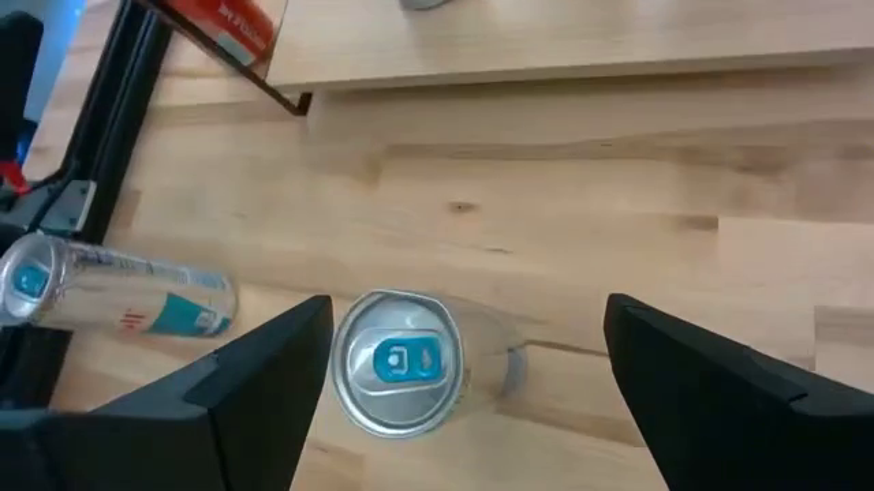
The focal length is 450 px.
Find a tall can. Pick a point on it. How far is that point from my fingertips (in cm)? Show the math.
Where the fingertips would meet: pixel (477, 318), depth: about 10.9 cm
Tall can: pixel (77, 285), depth: about 24.7 cm
Ahead = object depth - fingertip depth = 24.7 - 10.9 = 13.8 cm
Right of the fingertips: about -21.1 cm
Down from the fingertips: about 0.6 cm
Straight-line distance = sqrt(ahead^2 + right^2 + down^2) = sqrt(13.8^2 + (-21.1)^2 + 0.6^2) = 25.2 cm
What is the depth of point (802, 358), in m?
0.219
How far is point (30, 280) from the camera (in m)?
0.243
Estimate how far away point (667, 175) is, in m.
0.264
